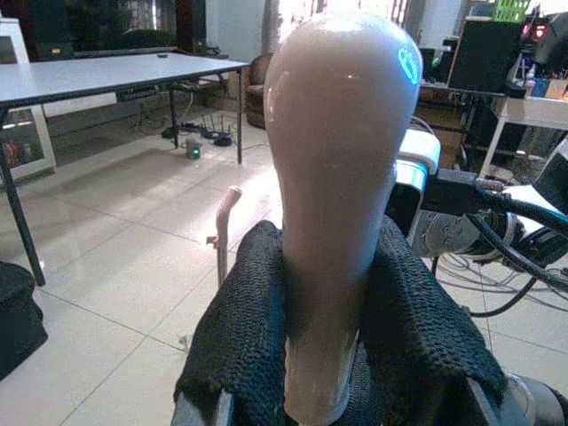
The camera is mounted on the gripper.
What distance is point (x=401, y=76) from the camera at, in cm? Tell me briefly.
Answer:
Point (x=401, y=76) lies at roughly 6.3 cm from the camera.
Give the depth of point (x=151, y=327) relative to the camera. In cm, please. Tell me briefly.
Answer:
Point (x=151, y=327) sits 113.4 cm from the camera.
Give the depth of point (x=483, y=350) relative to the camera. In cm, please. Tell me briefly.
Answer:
Point (x=483, y=350) is at a depth of 6.0 cm.
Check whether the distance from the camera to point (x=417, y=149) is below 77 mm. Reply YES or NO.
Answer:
NO
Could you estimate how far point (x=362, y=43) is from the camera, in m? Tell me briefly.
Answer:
From the lens, point (x=362, y=43) is about 0.062 m away.
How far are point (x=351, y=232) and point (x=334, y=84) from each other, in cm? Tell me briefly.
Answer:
Straight-line distance, point (x=351, y=232) to point (x=334, y=84): 2.7 cm.
